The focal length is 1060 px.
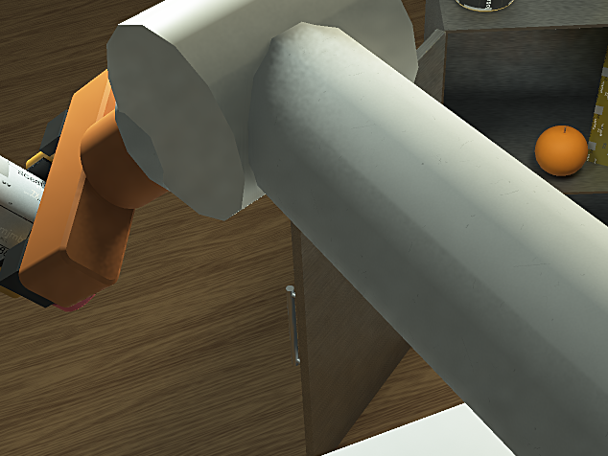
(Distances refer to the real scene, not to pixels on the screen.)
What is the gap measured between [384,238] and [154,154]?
0.600 feet

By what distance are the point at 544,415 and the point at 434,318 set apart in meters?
0.06

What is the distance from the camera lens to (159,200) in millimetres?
2119

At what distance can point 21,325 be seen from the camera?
74.84 inches

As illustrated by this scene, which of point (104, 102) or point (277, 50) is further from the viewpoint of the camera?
point (104, 102)

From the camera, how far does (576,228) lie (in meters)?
0.36

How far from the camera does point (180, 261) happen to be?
6.557ft

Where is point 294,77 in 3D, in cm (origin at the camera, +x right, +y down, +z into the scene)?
(-0.4, -6.5, 45.5)

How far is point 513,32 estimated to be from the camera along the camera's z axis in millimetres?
1711

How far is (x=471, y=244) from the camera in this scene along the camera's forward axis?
1.201 feet

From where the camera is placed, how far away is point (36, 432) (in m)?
1.74

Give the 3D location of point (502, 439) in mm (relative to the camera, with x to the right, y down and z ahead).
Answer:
(68, 72, 365)

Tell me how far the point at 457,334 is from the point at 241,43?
180 millimetres

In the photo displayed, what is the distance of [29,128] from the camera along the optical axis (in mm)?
2298

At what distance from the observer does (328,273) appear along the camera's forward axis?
1393 mm

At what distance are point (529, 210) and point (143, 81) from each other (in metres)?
0.21

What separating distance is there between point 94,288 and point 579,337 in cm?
32.3

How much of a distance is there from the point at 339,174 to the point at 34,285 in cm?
24.2

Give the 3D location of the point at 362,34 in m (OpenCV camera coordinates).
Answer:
(0.028, -0.092, 0.500)
